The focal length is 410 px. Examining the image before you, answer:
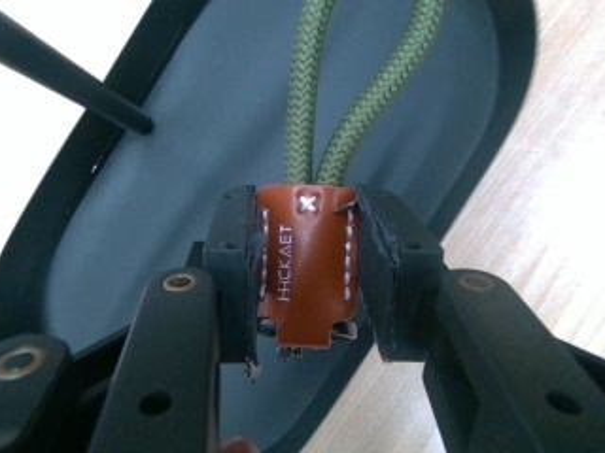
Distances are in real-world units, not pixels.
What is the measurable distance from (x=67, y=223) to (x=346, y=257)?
16.1 cm

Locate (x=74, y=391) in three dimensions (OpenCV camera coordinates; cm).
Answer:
(-3.4, 2.5, 5.9)

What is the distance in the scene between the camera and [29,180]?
0.654 ft

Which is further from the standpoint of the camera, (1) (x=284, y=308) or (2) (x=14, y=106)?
(2) (x=14, y=106)

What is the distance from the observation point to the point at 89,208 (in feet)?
0.651

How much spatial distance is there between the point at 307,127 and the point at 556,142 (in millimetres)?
150

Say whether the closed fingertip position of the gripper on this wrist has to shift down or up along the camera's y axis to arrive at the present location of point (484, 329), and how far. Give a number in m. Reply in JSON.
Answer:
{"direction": "down", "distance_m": 0.020}

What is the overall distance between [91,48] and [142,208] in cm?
8.5

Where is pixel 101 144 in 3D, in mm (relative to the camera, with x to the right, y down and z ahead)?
(-97, -40, 191)

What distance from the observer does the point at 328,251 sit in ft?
0.317

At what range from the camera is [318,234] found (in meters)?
0.096

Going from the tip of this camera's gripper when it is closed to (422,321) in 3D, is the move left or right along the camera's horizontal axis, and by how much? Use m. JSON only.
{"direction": "right", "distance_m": 0.024}

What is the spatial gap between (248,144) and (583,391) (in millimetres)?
168

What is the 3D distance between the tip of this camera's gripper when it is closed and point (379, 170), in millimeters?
99

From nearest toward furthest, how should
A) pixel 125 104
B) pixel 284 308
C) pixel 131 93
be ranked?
1. pixel 284 308
2. pixel 125 104
3. pixel 131 93

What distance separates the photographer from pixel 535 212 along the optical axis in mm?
195

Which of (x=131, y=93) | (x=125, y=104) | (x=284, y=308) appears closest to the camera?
(x=284, y=308)

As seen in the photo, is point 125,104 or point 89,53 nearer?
point 125,104

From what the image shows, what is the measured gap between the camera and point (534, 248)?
0.195m

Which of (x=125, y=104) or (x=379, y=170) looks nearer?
(x=125, y=104)

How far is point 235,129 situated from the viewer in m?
0.198

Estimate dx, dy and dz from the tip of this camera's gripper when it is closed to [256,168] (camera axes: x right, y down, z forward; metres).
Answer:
(-0.021, -0.023, 0.090)

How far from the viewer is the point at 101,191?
0.198 metres

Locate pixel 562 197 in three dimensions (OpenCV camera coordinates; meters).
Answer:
(0.119, -0.013, 0.194)

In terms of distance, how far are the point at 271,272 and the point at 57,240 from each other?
151mm

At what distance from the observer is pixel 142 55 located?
0.617 ft
